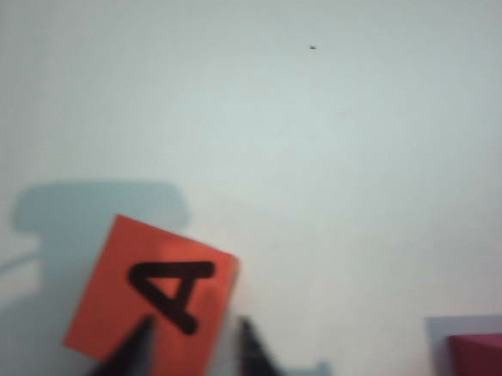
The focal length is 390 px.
Determine the displacement, expressed in the gripper frame, that brings the fingertips to the crimson block @ 475,354. Report lengths in metres.
right: 0.108 meters, down: 0.063 meters and forward: 0.041 meters
How far are you from the orange block @ 150,302? Measure from the fingertips. Report lengths in metres.
0.049 meters
